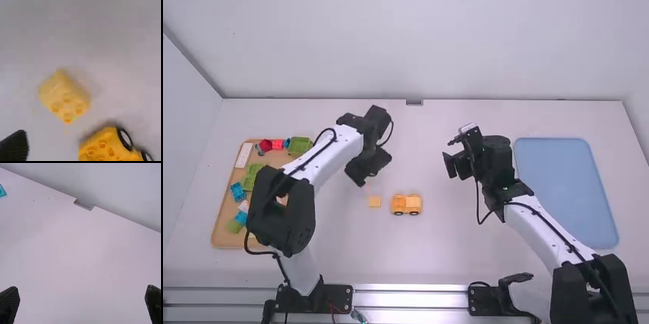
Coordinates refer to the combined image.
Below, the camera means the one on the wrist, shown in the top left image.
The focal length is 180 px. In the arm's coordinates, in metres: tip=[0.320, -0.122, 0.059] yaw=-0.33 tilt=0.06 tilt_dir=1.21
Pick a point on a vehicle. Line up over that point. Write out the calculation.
Vehicle: pixel (105, 152)
Spot straight below the gripper: (97, 74)
Offset right in the image: about 0.008 m
Offset up in the image: about -0.081 m
Image right, in the arm's axes = (cos(yaw), sin(yaw)) = (cos(-0.33), sin(-0.33)) = (0.946, -0.324)
Image up, in the arm's axes = (-sin(yaw), cos(yaw)) = (0.324, 0.946)
Move = offset right * image right + offset up * image up = 0.008 * (0.946, -0.324) + (-0.081) * (0.324, 0.946) = (-0.019, -0.079) m
New position = tip + move = (0.320, -0.122) + (-0.019, -0.079) = (0.301, -0.201) m
Distance to move = sqrt((-0.019)^2 + (-0.079)^2) = 0.081 m
Already lined up (within 0.02 m)? 0.081 >= 0.02, so no
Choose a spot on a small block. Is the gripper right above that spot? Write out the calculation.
Small block: pixel (65, 97)
Spot straight below the gripper: (97, 74)
Offset right in the image: about -0.030 m
Offset up in the image: about -0.015 m
Image right, in the arm's axes = (cos(yaw), sin(yaw)) = (cos(-0.33), sin(-0.33)) = (0.946, -0.324)
Image up, in the arm's axes = (-sin(yaw), cos(yaw)) = (0.324, 0.946)
Move = offset right * image right + offset up * image up = -0.030 * (0.946, -0.324) + (-0.015) * (0.324, 0.946) = (-0.033, -0.004) m
New position = tip + move = (0.320, -0.122) + (-0.033, -0.004) = (0.287, -0.126) m
Distance to move = sqrt((-0.033)^2 + (-0.004)^2) = 0.033 m
Lined up (within 0.02 m)? 0.033 >= 0.02, so no
